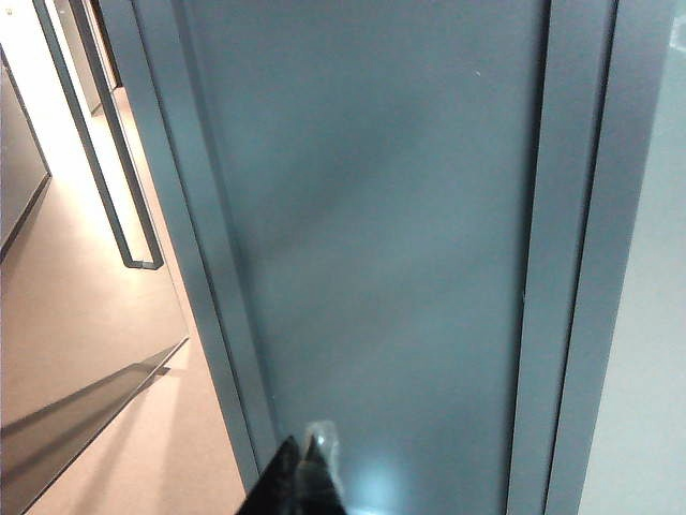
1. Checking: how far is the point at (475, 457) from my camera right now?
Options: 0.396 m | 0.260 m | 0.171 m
0.396 m
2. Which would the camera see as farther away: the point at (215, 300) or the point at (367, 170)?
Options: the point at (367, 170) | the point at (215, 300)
the point at (215, 300)
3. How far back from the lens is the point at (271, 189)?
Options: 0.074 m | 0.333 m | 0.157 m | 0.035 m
0.333 m
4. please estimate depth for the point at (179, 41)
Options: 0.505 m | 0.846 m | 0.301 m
0.301 m
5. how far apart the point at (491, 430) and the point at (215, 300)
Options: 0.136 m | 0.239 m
0.239 m
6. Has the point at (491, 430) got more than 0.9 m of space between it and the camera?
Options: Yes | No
No
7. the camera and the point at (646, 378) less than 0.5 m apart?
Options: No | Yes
Yes
